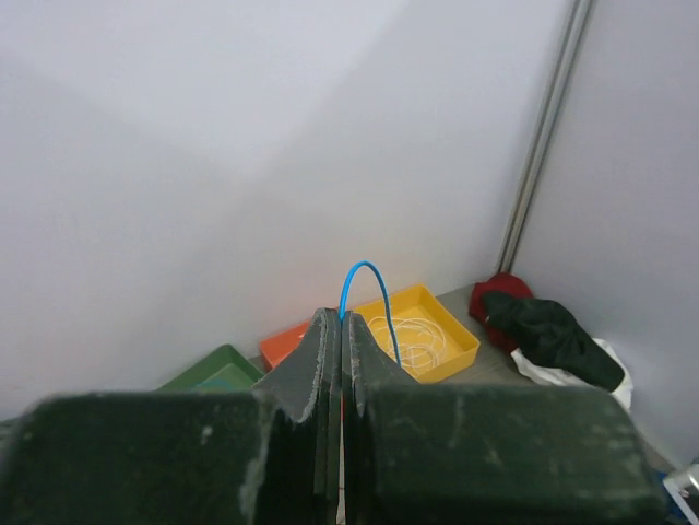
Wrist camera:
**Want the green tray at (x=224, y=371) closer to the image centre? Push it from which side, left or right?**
left

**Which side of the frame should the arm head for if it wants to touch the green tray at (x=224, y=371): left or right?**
left

